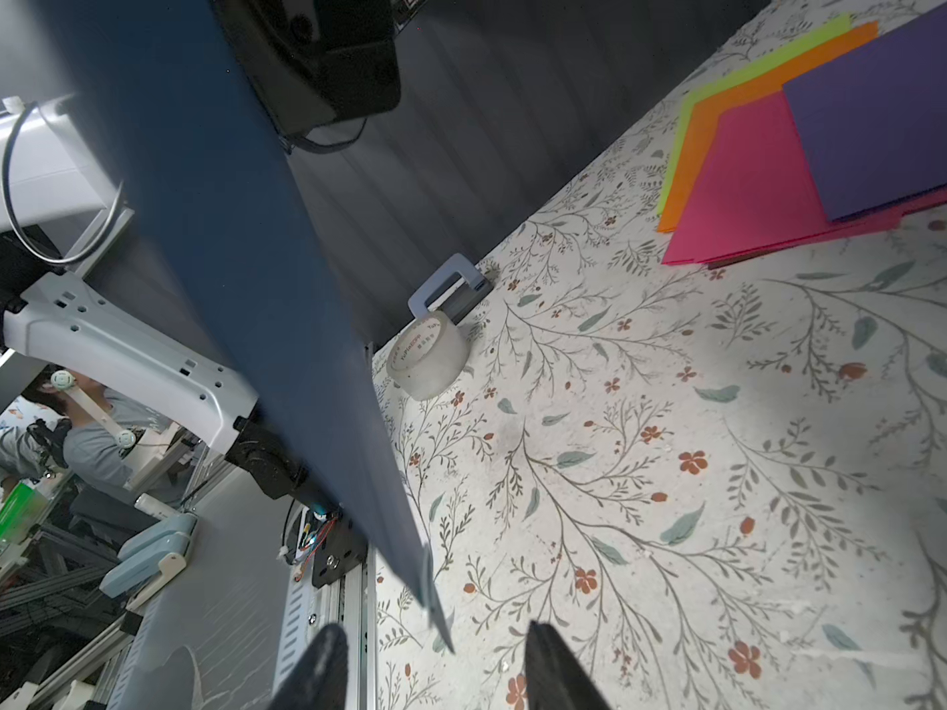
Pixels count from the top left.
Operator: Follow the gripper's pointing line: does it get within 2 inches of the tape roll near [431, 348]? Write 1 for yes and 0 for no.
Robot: 0
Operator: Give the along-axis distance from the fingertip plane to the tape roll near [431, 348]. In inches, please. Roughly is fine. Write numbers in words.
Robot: sixteen inches
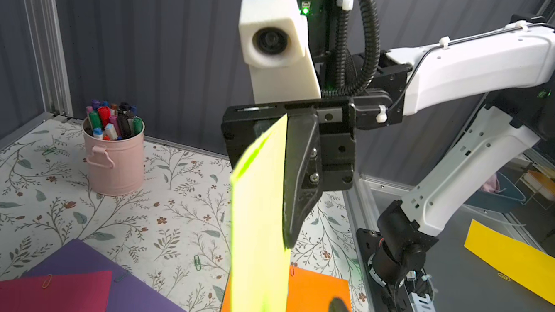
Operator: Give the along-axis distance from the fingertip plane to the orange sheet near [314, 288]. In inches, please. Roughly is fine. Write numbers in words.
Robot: eleven inches
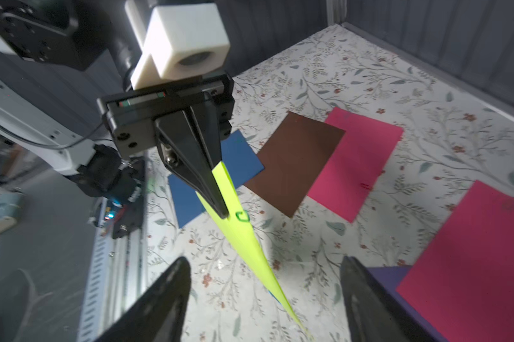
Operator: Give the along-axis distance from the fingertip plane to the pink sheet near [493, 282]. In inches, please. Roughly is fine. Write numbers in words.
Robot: four inches
